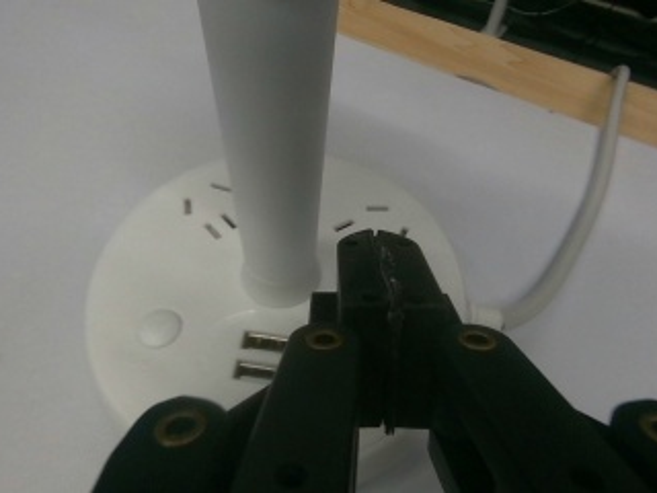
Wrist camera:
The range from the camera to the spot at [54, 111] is 22.1 centimetres.
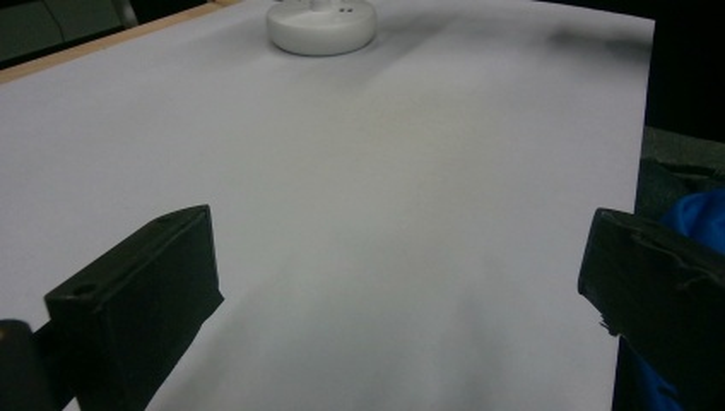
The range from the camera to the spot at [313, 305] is 17.1 centimetres.
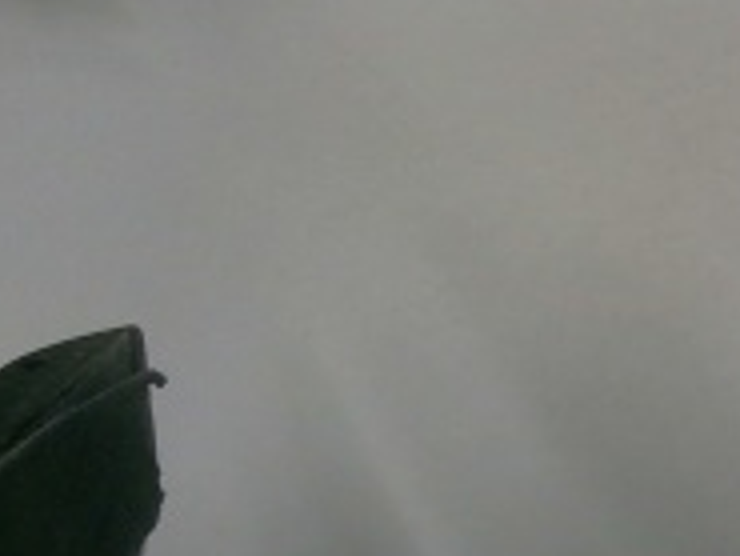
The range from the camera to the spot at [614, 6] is 23.8 centimetres.
